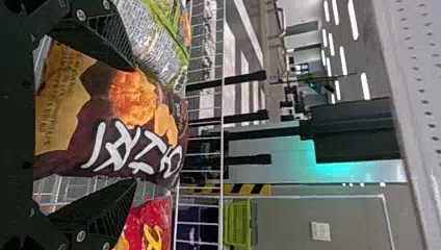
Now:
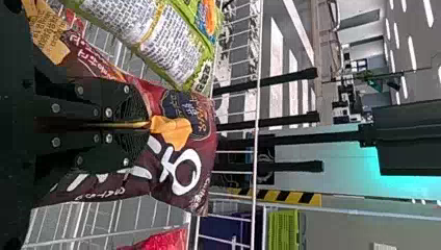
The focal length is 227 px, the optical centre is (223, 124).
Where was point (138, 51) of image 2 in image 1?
[138, 59]
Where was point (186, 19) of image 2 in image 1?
[171, 35]
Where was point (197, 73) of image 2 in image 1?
[177, 75]
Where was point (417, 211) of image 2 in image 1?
[346, 192]
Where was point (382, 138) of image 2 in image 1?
[317, 132]
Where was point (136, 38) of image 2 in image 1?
[139, 50]
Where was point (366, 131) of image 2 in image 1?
[305, 126]
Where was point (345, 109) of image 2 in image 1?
[291, 109]
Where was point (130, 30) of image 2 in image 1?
[135, 45]
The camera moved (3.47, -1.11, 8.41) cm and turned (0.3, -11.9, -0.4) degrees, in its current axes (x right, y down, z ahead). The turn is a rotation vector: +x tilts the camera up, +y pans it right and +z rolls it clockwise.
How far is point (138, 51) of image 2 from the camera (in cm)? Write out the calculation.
Same point in image 1: (138, 59)
Lens distortion: small
Corrected for the turn = (138, 59) rotated by (-0.3, 11.9, 0.4) degrees = (189, 63)
Disparity in x = 189 − 138 = 51 px
Pixels from centre = 189 − 223 = -34 px
Depth = (focal length × move right − pixels from centre × move ahead) ÷ disparity = (227 × 3.47 − (-34) × 8.41) ÷ 51 = (787.69 − (-285.94)) ÷ 51 = 1073.63 ÷ 51 = 21.1 cm
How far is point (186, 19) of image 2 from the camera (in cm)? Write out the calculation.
Same point in image 1: (171, 35)
Lens distortion: small
Corrected for the turn = (171, 35) rotated by (-0.3, 11.9, 0.4) degrees = (220, 38)
Disparity in x = 220 − 186 = 34 px
Pixels from centre = 220 − 223 = -3 px
Depth = (focal length × move right − pixels from centre × move ahead) ÷ disparity = (227 × 3.47 − (-3) × 8.41) ÷ 34 = (787.69 − (-25.23)) ÷ 34 = 812.92 ÷ 34 = 23.9 cm
